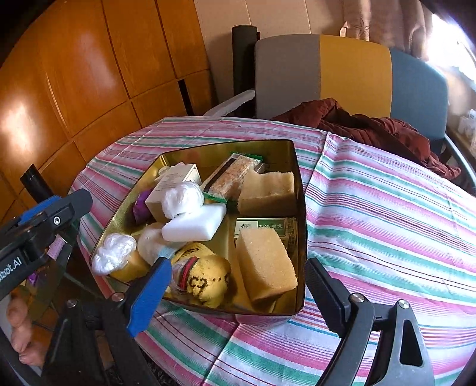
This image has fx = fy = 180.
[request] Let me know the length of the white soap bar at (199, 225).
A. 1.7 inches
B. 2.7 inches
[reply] B
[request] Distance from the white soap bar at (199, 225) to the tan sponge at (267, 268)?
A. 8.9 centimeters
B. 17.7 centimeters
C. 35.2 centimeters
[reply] A
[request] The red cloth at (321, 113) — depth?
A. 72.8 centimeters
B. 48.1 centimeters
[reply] B
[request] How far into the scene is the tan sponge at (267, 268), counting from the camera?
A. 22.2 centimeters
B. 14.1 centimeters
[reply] B
